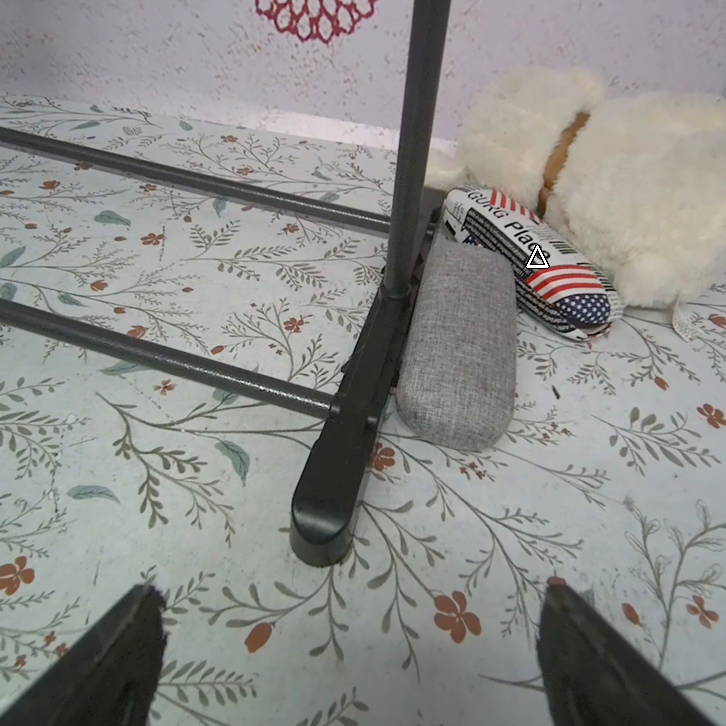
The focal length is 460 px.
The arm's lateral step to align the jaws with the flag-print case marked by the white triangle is 12.6cm right.
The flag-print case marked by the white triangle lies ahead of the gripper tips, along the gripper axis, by 24.9cm.
